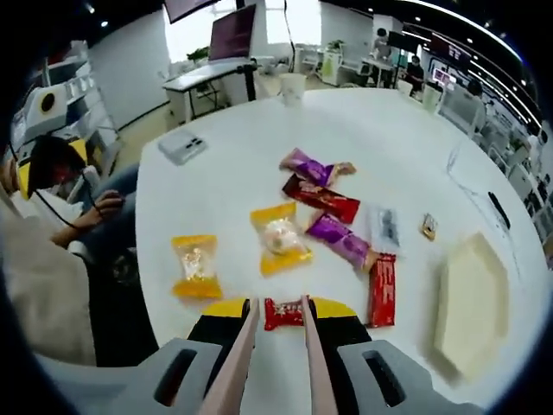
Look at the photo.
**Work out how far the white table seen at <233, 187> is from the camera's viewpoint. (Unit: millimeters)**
About 249 millimeters from the camera.

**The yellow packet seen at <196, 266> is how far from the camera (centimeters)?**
I'd say 16.9 centimeters.

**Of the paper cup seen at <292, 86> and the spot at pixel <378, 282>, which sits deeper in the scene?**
The paper cup seen at <292, 86>.

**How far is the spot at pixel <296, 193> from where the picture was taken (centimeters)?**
It's roughly 22.4 centimeters from the lens.

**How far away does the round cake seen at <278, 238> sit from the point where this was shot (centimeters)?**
I'd estimate 18.0 centimeters.

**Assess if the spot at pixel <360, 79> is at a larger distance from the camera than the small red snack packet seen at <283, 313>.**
Yes.

